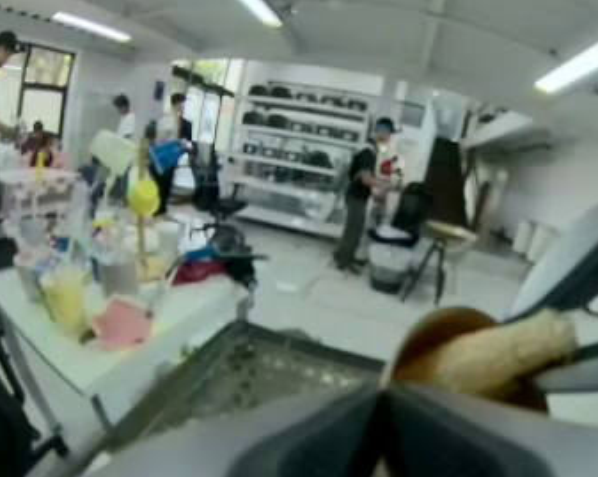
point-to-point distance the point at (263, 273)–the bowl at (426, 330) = 2.5 m
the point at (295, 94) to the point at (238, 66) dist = 1.8 m
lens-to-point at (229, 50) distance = 4.1 m
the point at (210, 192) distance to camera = 3.2 m
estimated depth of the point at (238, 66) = 4.6 m
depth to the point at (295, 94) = 3.7 m
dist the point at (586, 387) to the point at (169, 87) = 6.7 m
